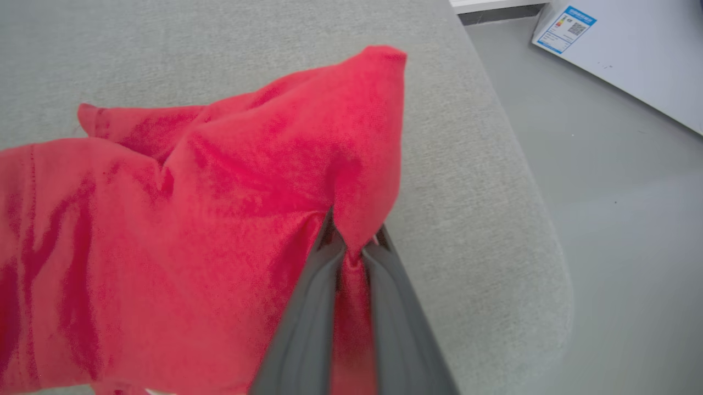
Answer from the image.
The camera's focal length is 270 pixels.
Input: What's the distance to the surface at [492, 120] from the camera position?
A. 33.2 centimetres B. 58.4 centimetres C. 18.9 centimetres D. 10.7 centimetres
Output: C
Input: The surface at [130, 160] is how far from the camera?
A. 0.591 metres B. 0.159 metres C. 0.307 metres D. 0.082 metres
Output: B
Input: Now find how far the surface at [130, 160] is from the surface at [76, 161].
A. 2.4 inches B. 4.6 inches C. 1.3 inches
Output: C
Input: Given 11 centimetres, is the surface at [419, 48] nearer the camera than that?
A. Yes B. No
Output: B
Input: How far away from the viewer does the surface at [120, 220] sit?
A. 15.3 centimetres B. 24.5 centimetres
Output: A
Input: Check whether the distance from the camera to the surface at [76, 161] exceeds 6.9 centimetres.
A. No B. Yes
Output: B
